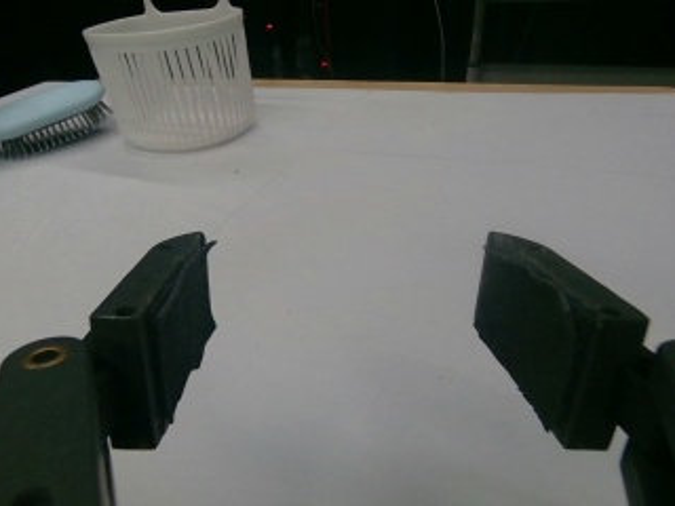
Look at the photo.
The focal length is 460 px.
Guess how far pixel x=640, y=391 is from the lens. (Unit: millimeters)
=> Looks like 71 mm.
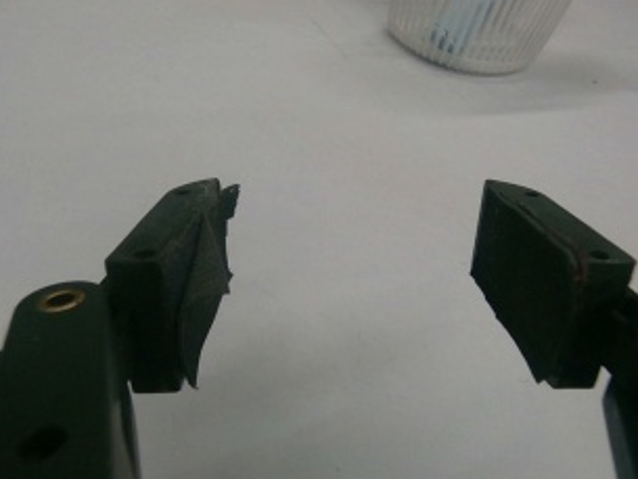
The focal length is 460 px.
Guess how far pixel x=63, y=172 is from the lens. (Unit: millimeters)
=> Looks like 190 mm.
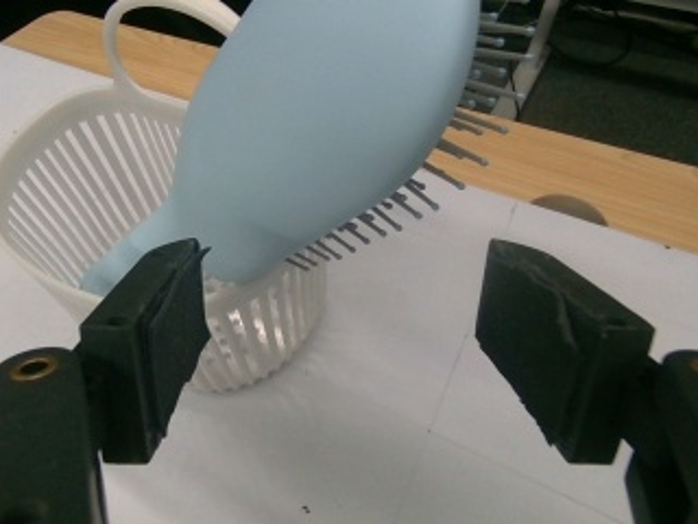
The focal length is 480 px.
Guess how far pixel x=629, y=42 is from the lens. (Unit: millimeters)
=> Looks like 1622 mm.
